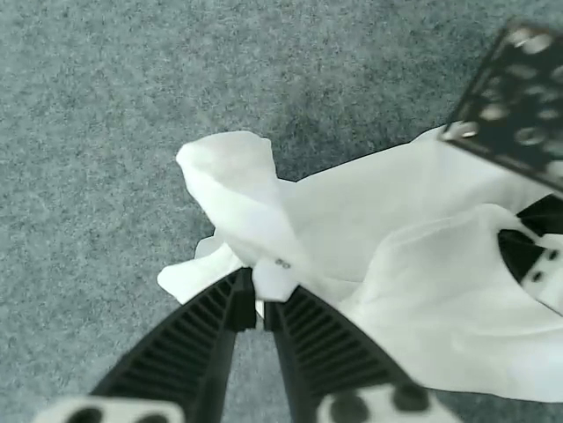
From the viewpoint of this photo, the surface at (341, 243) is 9.1 inches away.
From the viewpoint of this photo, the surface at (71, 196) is 10.7 inches away.
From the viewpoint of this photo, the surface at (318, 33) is 10.3 inches away.
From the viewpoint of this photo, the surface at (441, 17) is 10.0 inches away.
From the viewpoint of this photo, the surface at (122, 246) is 10.5 inches away.
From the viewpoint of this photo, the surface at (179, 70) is 10.7 inches away.
